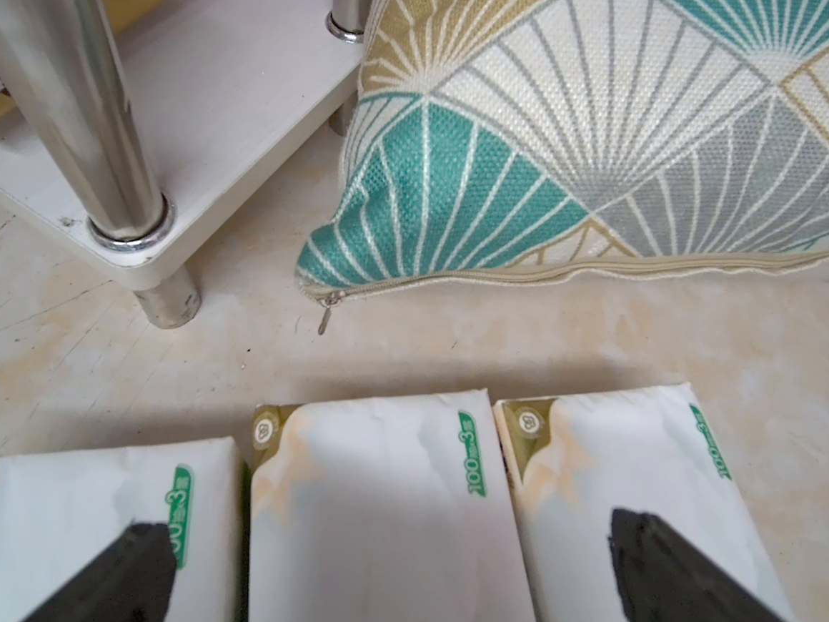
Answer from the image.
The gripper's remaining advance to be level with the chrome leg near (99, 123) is 8.3 cm.
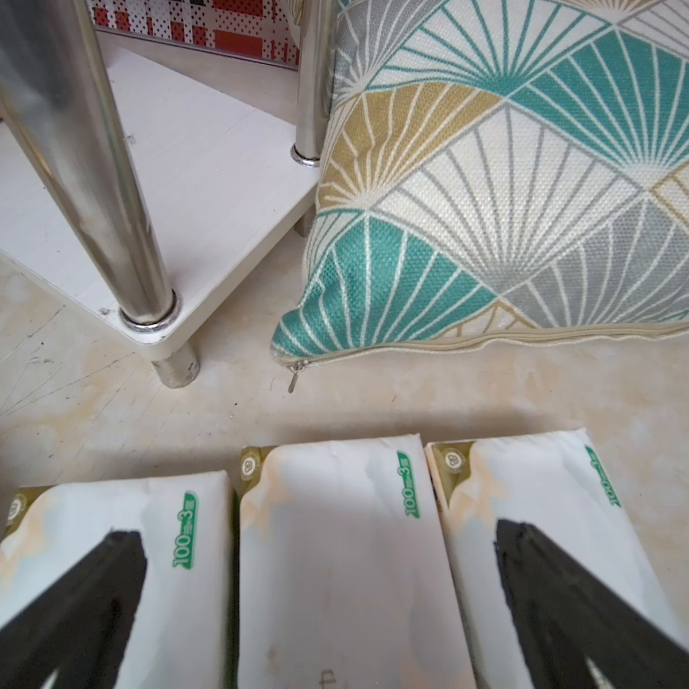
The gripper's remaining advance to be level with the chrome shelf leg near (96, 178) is 7.8 cm.
